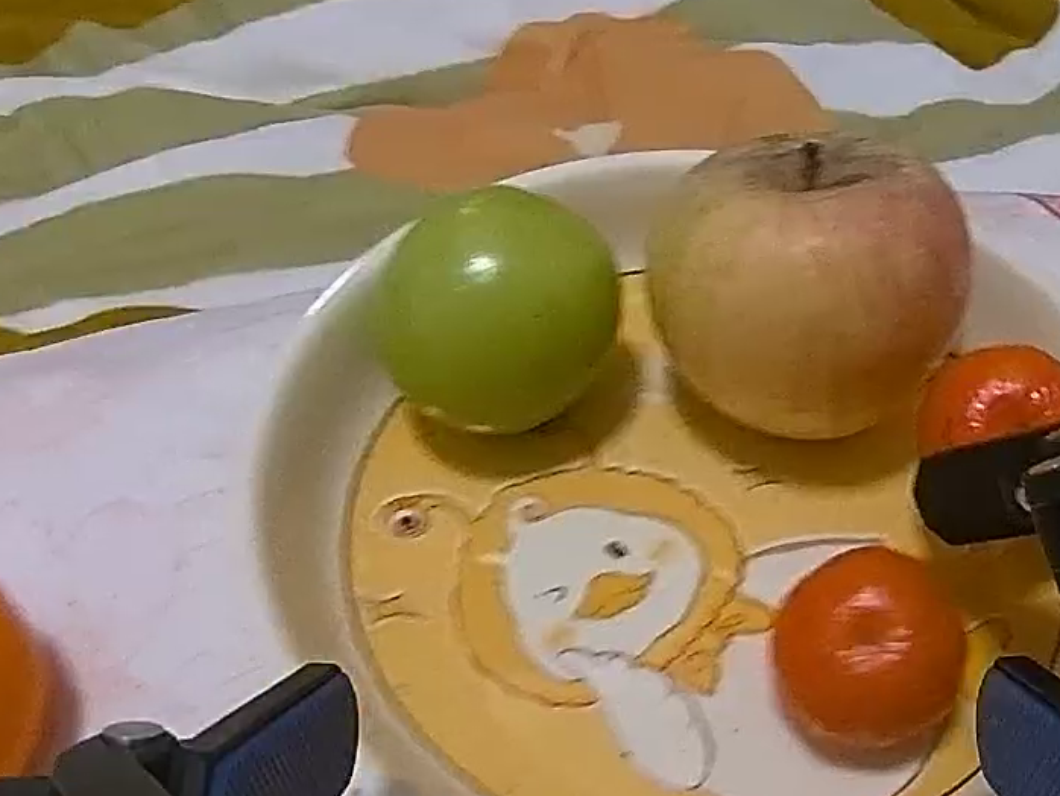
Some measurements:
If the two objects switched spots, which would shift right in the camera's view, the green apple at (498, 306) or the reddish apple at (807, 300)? The green apple.
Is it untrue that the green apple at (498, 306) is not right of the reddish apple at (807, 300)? No.
